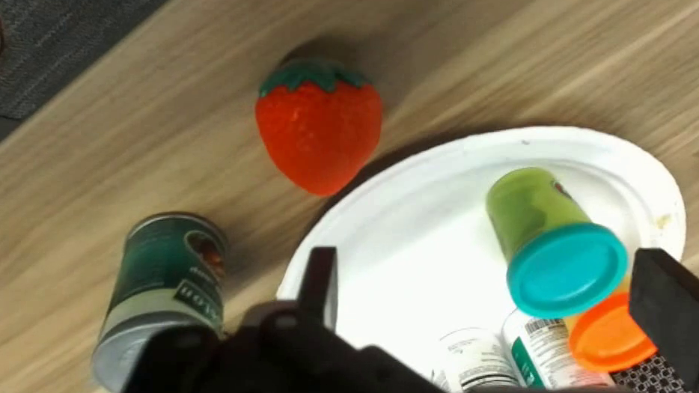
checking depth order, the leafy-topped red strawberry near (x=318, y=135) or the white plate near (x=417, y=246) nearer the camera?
leafy-topped red strawberry
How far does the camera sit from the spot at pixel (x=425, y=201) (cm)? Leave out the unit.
25.1
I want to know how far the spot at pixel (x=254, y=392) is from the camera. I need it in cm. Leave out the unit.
11.5
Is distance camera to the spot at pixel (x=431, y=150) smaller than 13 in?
yes
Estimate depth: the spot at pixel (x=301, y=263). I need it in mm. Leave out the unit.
245
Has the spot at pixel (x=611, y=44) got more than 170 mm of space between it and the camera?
yes
